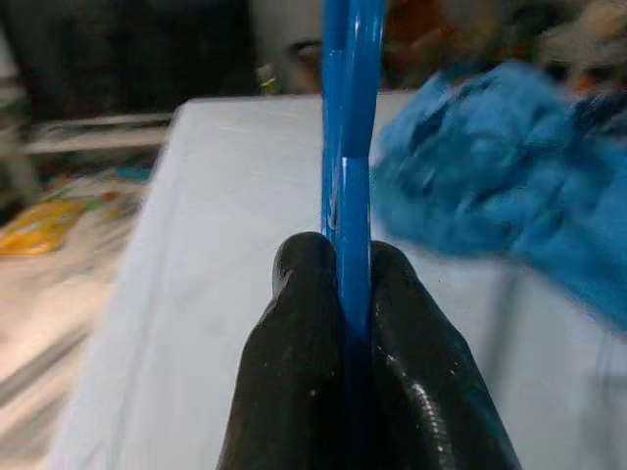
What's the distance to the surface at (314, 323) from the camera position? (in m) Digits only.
0.063
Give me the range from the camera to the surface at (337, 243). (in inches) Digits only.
3.0
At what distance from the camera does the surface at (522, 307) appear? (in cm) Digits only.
25.4
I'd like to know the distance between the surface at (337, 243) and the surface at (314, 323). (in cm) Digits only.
1.8
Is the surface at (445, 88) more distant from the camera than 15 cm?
yes
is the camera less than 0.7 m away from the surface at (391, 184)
yes
